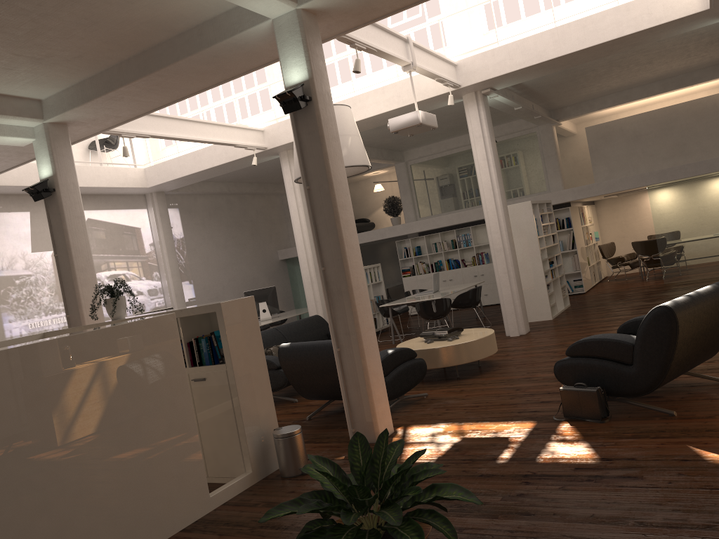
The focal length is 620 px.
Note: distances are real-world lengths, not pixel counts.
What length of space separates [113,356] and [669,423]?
16.9 ft

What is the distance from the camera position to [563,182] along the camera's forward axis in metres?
18.1

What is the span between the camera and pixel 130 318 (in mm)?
7123

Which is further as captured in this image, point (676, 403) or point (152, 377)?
point (676, 403)

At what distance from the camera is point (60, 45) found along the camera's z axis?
7.61 metres

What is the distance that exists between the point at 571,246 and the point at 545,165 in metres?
2.53

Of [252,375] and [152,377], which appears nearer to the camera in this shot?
[152,377]

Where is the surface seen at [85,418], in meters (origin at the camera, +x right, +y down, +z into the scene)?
(-2.17, 1.18, 4.93)

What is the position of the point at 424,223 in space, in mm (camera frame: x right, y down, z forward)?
(2013, -1425, 19296)

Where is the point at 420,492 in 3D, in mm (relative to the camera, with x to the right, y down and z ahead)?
(365, 1325, 3702)

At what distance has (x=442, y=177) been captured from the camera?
20.0 meters

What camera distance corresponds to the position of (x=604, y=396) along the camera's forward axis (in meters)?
6.48

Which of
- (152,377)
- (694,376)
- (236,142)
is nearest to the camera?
(152,377)

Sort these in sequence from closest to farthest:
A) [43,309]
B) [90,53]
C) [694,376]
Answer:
[694,376] → [90,53] → [43,309]

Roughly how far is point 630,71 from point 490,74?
5262 millimetres

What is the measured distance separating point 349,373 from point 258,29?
4199 millimetres

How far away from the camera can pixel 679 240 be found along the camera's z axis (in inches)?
640

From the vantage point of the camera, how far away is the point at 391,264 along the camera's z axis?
25450 millimetres

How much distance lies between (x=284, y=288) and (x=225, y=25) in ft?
49.9

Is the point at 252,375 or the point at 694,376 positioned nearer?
the point at 252,375

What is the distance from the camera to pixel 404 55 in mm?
9868

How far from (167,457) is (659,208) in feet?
48.8

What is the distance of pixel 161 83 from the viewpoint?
341 inches
